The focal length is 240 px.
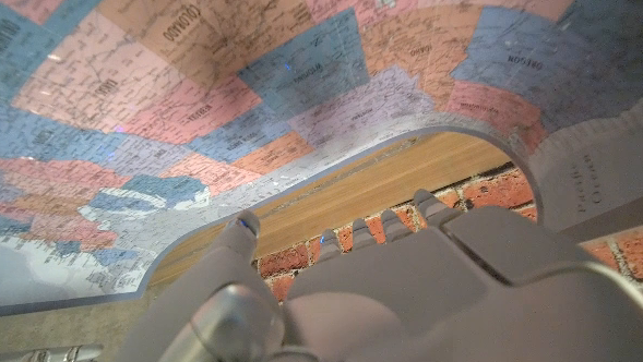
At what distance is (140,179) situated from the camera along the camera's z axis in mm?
230

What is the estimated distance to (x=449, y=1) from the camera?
0.456 ft

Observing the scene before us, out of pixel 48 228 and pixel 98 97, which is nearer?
pixel 98 97

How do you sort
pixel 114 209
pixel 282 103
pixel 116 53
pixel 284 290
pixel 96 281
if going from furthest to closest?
pixel 284 290 → pixel 96 281 → pixel 114 209 → pixel 282 103 → pixel 116 53

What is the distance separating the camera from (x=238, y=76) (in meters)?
0.154

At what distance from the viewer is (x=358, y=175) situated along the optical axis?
34.4 cm

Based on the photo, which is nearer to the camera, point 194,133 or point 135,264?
point 194,133

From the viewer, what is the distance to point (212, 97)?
0.538 ft

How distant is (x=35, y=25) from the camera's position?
0.109 m

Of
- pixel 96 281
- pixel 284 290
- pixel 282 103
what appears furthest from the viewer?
pixel 284 290

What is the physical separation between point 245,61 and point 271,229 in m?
0.386

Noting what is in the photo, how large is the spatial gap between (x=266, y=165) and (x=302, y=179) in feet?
0.202

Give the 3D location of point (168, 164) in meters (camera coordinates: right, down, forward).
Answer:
(-0.136, -0.014, 0.219)

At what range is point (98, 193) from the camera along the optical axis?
237 mm

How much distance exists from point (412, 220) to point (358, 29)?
1.473 feet

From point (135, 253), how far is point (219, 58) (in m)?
0.403

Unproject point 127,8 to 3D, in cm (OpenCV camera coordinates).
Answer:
(-8.7, -7.1, 11.1)

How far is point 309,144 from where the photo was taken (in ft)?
0.788

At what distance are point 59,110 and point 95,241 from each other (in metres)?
0.275

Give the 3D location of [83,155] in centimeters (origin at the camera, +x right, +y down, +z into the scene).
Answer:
(-17.7, -1.8, 18.5)

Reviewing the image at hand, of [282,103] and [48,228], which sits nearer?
[282,103]

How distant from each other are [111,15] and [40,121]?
0.305ft

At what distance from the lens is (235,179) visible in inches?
10.63
